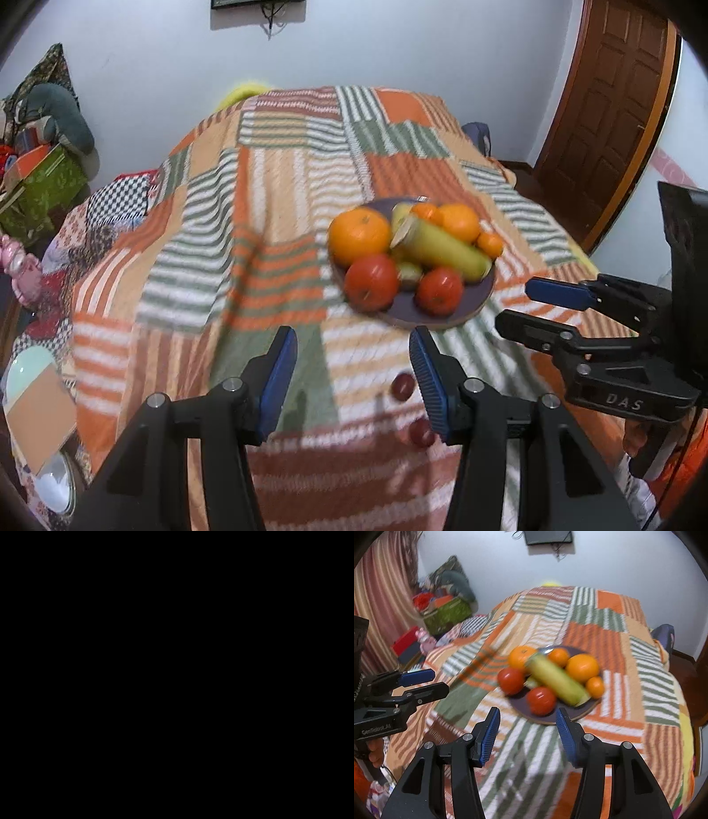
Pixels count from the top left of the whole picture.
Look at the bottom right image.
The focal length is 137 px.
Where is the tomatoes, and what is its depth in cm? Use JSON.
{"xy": [541, 700], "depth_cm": 19.7}
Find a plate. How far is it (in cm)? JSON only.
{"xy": [548, 720], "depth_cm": 20.1}
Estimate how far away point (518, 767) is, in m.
0.16
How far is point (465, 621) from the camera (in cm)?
86.5
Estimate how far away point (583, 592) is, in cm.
46.7
